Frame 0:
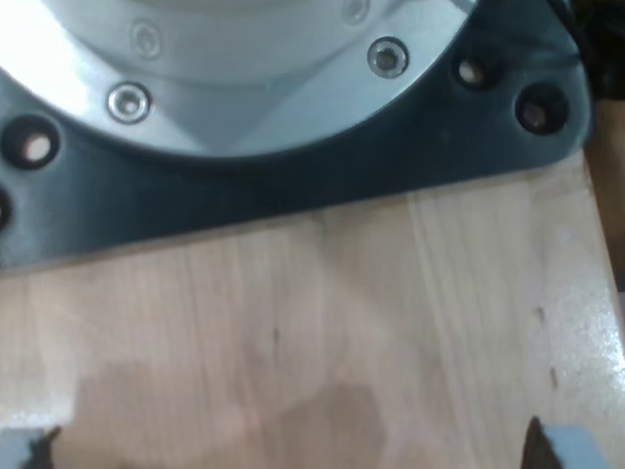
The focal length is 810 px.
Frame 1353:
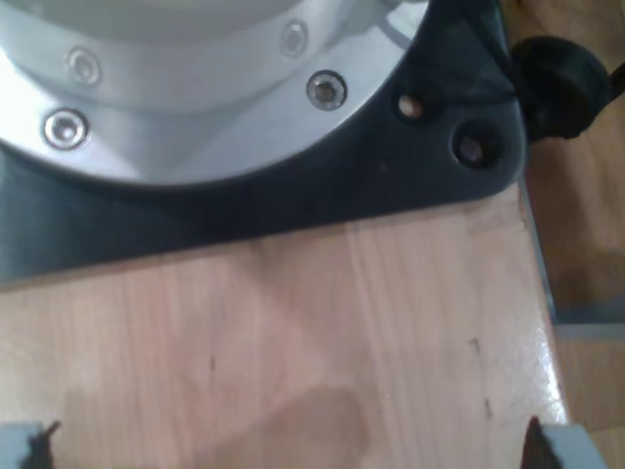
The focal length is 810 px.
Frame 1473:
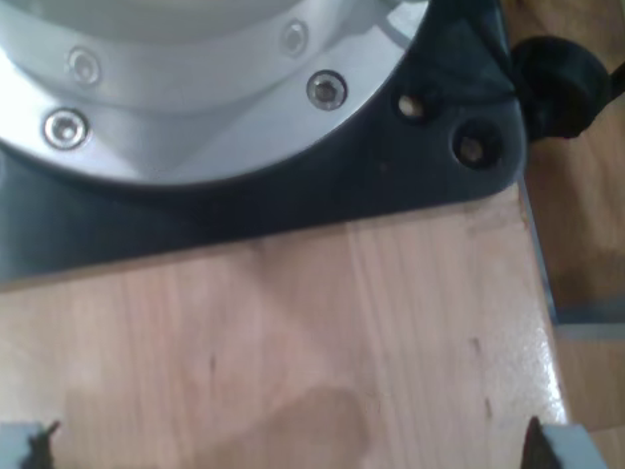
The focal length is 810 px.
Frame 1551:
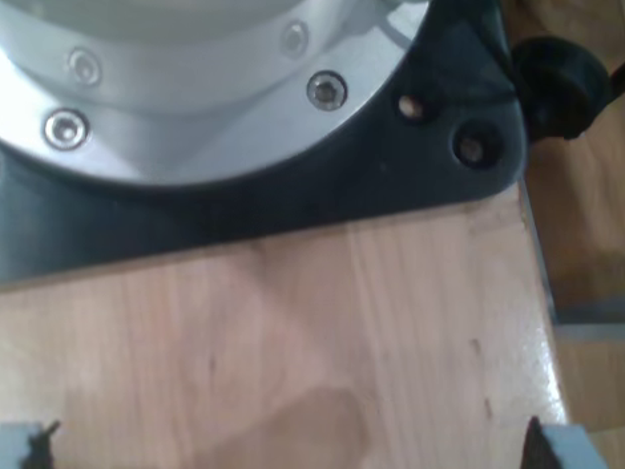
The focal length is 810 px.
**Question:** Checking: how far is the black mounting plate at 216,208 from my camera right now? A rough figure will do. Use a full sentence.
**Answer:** The black mounting plate at 216,208 sits 161 millimetres from the camera.

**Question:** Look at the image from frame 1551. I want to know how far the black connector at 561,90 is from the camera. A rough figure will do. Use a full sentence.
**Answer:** From the look of it, the black connector at 561,90 is 189 millimetres from the camera.

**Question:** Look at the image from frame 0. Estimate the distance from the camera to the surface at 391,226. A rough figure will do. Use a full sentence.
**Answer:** The surface at 391,226 lies at roughly 183 millimetres from the camera.

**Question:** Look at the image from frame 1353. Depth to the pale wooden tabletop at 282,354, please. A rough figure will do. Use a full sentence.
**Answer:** The distance between the lens and the pale wooden tabletop at 282,354 is 181 millimetres.

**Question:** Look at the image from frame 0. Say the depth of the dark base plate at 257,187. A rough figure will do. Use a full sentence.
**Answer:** The estimated depth of the dark base plate at 257,187 from the camera is 162 millimetres.

